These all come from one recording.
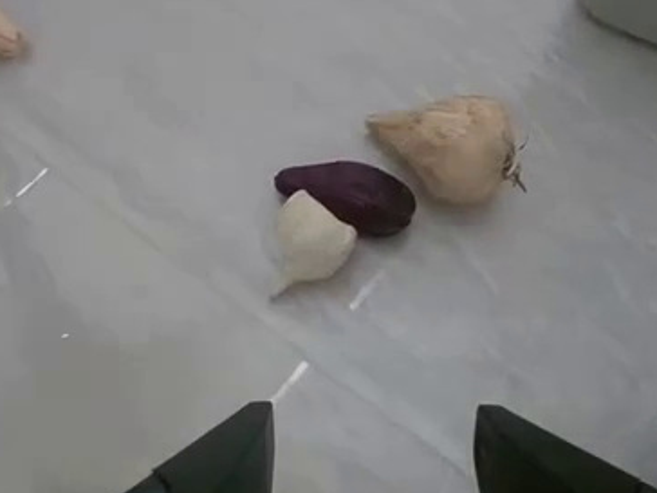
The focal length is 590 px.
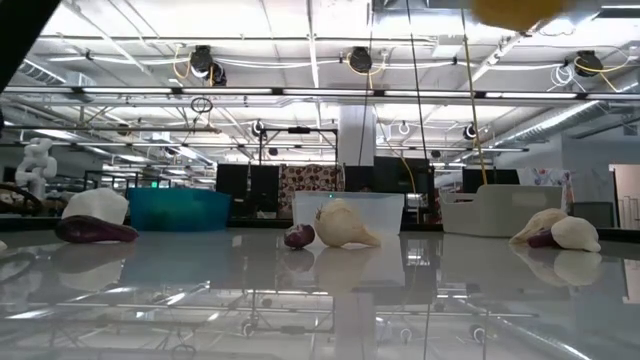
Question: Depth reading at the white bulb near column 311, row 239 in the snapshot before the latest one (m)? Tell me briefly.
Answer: It's roughly 0.23 metres from the lens.

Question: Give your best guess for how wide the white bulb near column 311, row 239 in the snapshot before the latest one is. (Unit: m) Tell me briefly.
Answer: Probably around 0.03 metres.

